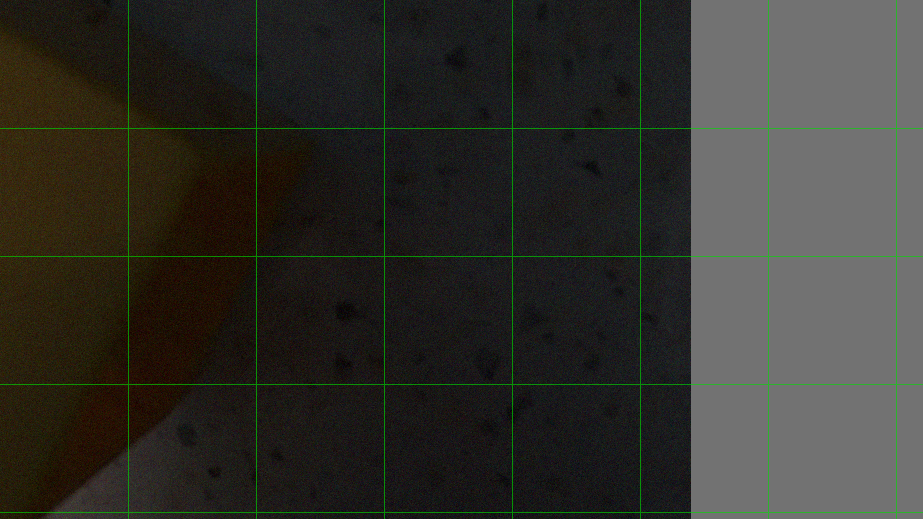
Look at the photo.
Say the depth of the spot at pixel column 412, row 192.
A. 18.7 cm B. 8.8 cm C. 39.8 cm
B.
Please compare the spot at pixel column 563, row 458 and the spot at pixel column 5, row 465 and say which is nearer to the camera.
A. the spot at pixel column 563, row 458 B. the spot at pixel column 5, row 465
B.
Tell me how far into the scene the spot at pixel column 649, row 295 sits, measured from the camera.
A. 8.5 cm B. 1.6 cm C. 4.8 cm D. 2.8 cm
A.
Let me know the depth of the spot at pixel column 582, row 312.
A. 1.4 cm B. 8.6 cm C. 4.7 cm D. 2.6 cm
B.
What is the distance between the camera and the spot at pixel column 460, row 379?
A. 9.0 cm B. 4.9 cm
A.
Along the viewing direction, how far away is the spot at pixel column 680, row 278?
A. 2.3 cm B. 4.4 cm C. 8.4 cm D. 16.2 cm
C.
